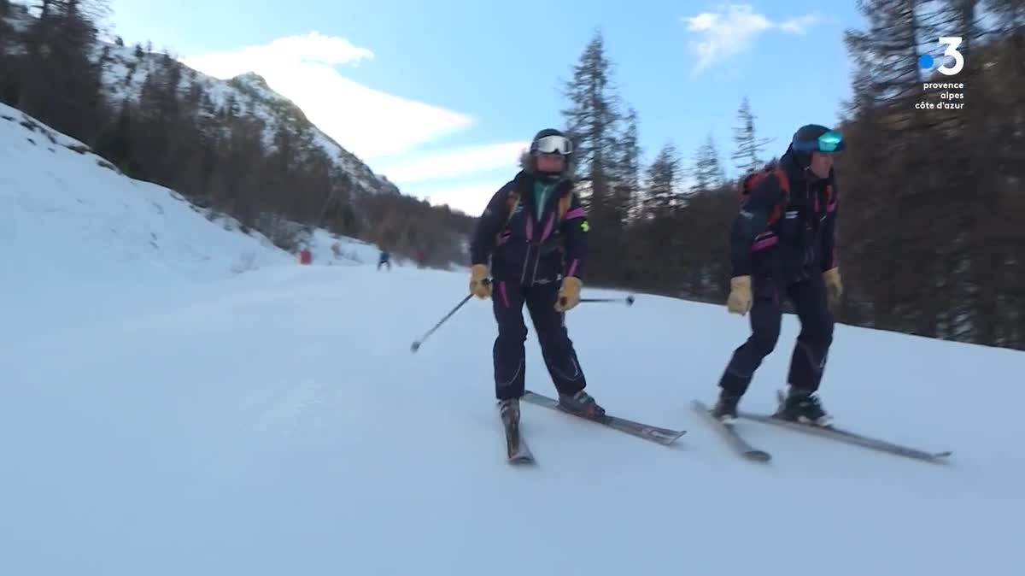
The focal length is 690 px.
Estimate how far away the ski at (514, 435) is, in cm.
345.5
